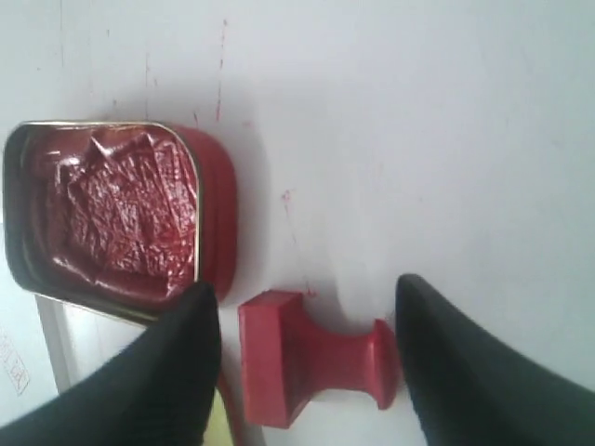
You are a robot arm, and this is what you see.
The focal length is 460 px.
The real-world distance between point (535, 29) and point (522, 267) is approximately 2.8 inches.
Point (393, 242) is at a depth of 6.2 inches.
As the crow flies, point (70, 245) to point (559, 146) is 8.4 inches.
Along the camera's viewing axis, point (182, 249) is 7.6 inches out.
